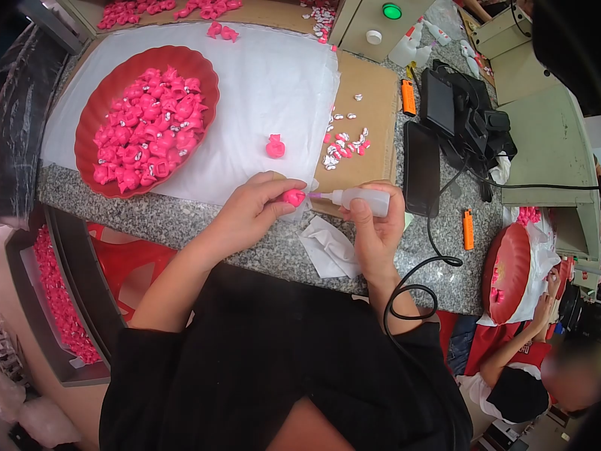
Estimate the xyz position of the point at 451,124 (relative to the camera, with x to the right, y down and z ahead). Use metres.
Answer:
(0.288, -0.196, 0.337)

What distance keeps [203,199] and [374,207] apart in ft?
0.735

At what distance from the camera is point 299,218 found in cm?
31.9

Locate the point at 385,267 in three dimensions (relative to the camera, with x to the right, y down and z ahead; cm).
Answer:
(10.2, 4.8, 25.9)

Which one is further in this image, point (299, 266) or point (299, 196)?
point (299, 266)

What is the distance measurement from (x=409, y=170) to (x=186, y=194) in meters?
0.347

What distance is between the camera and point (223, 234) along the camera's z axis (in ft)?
0.774

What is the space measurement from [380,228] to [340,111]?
0.197 metres

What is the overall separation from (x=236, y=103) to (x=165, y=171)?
0.143m

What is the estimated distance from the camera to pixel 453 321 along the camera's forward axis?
746 millimetres

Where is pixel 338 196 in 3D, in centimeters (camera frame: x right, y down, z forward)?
(4.2, -3.3, 25.4)

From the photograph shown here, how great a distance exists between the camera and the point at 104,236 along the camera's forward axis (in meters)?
0.903

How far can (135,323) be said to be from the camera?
0.236 metres

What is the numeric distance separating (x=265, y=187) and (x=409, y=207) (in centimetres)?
23.9

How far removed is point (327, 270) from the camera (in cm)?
33.1

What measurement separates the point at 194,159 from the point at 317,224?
197mm

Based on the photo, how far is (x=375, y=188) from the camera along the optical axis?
0.237 meters

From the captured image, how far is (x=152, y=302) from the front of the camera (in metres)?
0.240

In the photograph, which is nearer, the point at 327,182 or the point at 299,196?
the point at 299,196

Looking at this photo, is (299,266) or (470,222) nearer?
(299,266)

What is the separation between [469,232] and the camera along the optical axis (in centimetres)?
37.1
